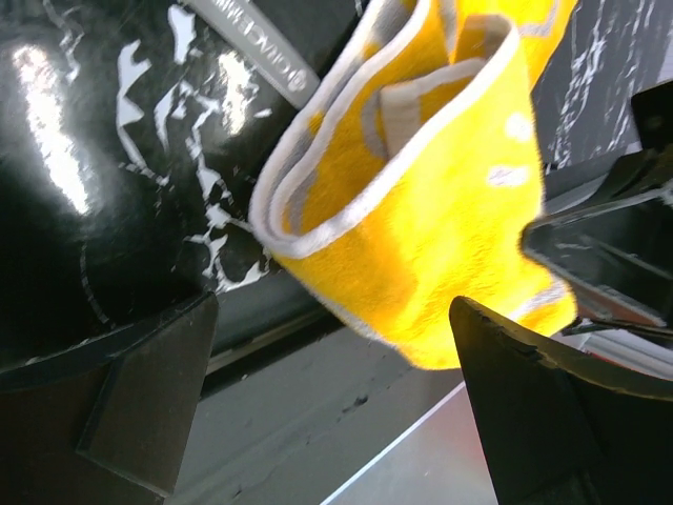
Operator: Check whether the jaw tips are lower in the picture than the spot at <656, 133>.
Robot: Yes.
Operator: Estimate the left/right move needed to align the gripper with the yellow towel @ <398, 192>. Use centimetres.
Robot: 2.2 cm right.
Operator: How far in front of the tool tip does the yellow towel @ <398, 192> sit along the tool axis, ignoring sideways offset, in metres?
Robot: Roughly 0.025 m.
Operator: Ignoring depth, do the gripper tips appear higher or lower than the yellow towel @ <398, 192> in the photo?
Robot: Lower.
